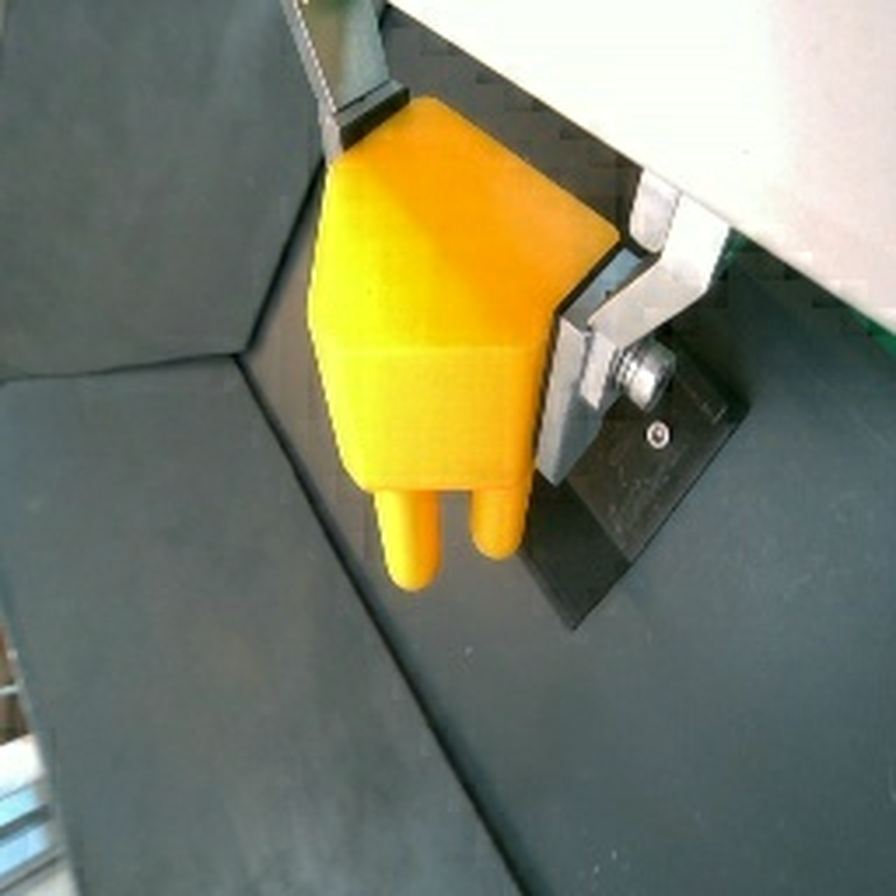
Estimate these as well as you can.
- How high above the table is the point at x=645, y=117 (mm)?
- 204mm
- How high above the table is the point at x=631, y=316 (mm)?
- 176mm
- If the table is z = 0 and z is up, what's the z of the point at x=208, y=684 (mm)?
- 81mm
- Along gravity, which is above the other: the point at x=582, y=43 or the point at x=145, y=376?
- the point at x=582, y=43
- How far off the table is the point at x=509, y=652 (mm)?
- 0mm
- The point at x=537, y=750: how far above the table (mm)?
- 0mm
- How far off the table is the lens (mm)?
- 280mm
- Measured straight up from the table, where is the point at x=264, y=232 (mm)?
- 17mm
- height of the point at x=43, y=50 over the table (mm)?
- 126mm
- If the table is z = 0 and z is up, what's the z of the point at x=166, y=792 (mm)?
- 111mm
